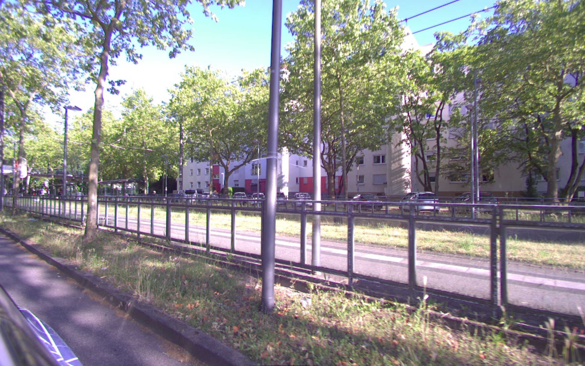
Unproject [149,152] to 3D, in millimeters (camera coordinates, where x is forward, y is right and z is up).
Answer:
(49874, -22691, 4661)

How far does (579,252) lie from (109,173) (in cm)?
7090

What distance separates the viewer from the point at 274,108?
3.34m

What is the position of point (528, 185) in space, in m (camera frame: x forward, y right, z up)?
(33.40, 26.43, -0.38)

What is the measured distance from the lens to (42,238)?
26.4 feet

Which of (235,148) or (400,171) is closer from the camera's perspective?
(400,171)

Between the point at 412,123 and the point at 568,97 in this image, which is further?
the point at 412,123

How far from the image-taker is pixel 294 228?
10.8 metres

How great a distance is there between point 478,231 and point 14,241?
14.2 m

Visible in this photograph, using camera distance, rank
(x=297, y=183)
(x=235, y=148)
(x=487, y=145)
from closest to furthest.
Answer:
(x=487, y=145) → (x=235, y=148) → (x=297, y=183)

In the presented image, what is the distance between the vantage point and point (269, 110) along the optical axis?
3324 mm

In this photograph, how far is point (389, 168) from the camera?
1503 inches

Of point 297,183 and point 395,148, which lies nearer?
point 395,148

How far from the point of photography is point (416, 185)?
40116mm

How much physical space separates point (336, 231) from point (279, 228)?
2.07 m

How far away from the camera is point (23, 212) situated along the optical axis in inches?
647

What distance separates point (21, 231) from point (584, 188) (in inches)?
1631

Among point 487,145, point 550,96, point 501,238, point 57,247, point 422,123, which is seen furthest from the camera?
point 422,123

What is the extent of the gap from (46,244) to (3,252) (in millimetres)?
1234

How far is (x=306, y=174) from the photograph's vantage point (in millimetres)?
50011

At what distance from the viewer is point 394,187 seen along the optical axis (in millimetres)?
37730

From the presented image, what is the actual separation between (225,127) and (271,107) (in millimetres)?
25641

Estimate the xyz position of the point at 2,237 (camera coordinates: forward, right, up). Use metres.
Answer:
(9.98, -9.36, -1.77)
